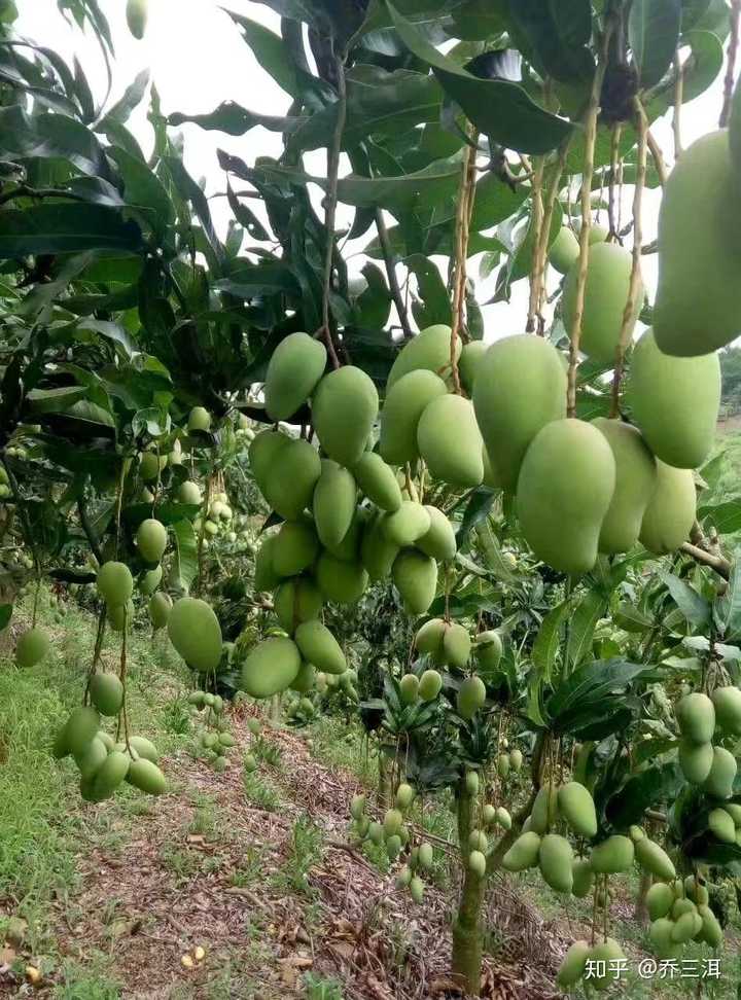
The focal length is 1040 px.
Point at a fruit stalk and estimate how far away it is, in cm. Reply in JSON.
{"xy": [635, 261], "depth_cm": 75.5}
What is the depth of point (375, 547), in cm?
116.5
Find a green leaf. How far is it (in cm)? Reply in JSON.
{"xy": [381, 187], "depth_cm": 104.9}
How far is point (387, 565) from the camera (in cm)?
118.2
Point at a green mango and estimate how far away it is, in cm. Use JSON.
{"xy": [566, 493], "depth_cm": 74.9}
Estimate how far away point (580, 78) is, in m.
0.851
